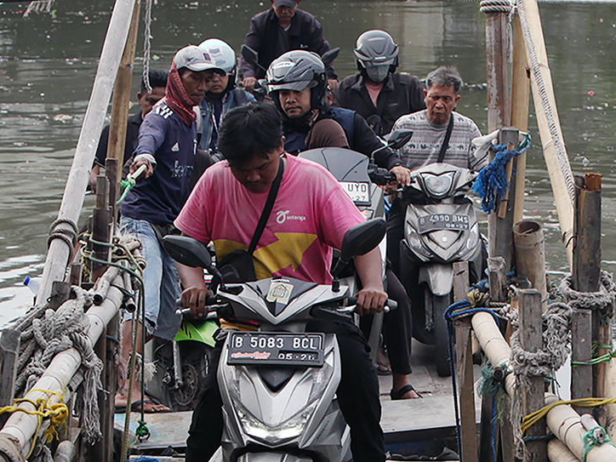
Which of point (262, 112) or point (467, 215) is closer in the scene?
point (262, 112)

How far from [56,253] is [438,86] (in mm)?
4802

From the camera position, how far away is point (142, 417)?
971cm

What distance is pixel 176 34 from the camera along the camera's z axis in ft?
140

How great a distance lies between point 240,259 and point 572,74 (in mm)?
27951

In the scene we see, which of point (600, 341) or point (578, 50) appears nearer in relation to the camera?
point (600, 341)

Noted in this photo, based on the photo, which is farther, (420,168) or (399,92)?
(399,92)

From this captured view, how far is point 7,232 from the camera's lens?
18.3 metres

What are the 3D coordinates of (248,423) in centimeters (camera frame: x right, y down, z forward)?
(-18, 59, 639)

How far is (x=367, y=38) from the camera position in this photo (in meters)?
14.3

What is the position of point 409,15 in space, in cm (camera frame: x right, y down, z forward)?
(242, -511, 4915)

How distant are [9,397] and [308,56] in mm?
5184

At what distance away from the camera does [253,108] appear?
23.1 ft

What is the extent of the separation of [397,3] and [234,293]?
48121 mm

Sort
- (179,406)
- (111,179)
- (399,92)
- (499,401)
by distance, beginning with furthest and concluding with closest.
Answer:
(399,92) > (179,406) > (111,179) > (499,401)

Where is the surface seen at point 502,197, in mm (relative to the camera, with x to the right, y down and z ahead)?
(953, -163, 10133)

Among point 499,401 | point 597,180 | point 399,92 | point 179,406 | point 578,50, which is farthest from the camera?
point 578,50

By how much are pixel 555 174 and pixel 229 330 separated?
224cm

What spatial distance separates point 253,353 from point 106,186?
6.98ft

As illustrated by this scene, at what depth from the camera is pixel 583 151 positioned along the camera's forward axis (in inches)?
959

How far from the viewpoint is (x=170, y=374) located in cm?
1080

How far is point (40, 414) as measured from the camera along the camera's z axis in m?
5.93

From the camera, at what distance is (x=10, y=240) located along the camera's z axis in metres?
17.9
